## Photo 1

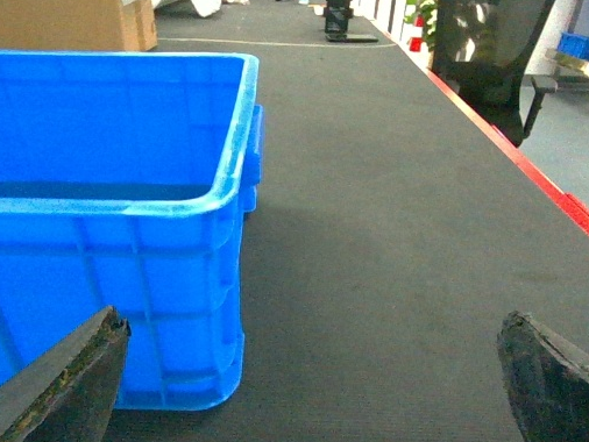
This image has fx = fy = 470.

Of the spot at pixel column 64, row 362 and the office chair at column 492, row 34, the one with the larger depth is the office chair at column 492, row 34.
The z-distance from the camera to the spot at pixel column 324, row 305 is 41.6cm.
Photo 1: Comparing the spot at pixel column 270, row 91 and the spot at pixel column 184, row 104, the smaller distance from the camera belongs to the spot at pixel column 184, row 104.
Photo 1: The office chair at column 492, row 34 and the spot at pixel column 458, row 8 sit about 19.9cm from each other.
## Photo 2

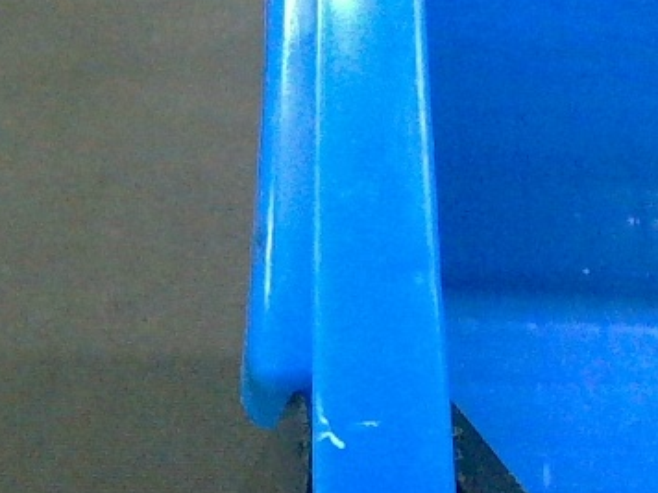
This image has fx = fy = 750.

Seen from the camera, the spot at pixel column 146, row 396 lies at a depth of 40.7cm.
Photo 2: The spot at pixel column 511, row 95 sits 27.8cm from the camera.
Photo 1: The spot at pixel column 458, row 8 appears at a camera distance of 217.1cm.
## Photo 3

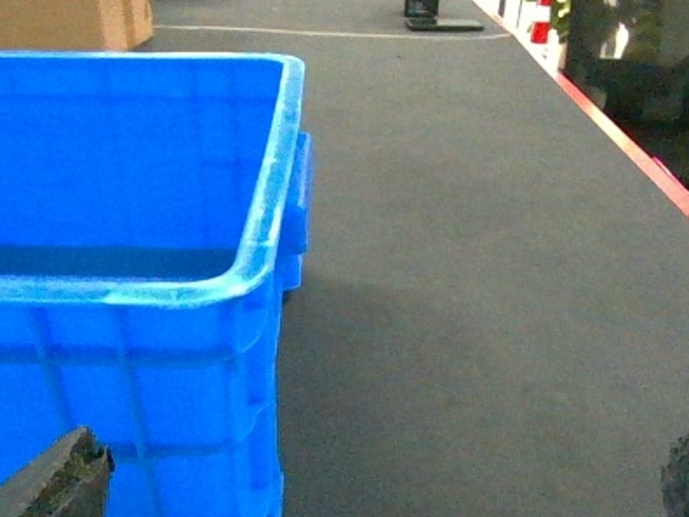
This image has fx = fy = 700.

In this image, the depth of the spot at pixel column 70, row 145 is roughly 52.4cm.
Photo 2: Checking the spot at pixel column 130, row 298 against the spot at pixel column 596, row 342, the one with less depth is the spot at pixel column 596, row 342.
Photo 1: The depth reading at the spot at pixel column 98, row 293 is 25.3cm.
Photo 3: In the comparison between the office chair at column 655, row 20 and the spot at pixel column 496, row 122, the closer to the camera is the spot at pixel column 496, row 122.
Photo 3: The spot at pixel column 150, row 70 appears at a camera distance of 49.7cm.
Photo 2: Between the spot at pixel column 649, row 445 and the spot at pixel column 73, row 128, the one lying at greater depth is the spot at pixel column 73, row 128.
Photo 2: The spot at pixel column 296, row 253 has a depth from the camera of 9.3cm.
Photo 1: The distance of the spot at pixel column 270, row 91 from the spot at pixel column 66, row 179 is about 54.5cm.
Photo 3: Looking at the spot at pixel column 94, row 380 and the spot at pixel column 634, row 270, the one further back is the spot at pixel column 634, row 270.
